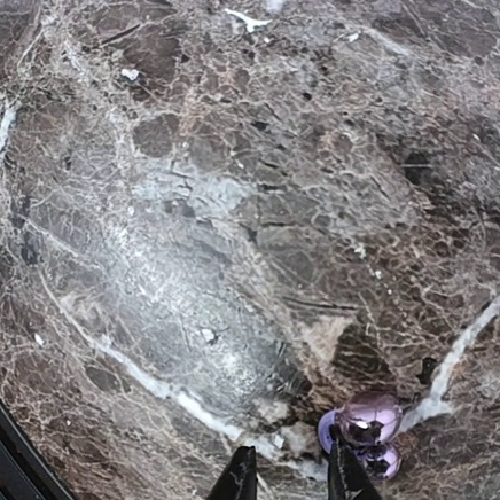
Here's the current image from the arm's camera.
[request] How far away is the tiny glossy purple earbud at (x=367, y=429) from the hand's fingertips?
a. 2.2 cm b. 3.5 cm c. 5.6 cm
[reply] a
